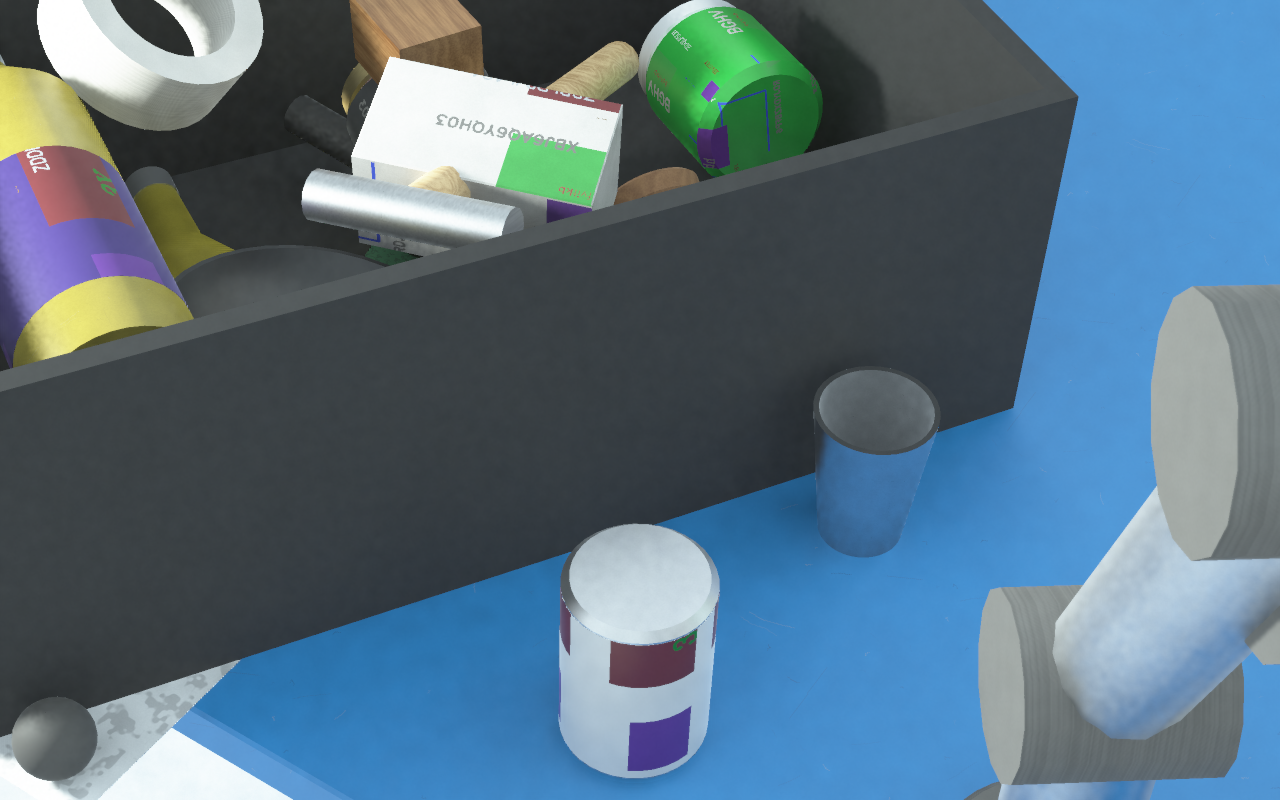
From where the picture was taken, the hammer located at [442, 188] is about 1.11 meters away.
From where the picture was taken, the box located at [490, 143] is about 1.14 meters away.
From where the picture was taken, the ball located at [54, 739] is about 1.04 meters away.
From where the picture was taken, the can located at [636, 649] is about 1.00 meters away.
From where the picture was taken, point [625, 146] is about 1.43 meters away.
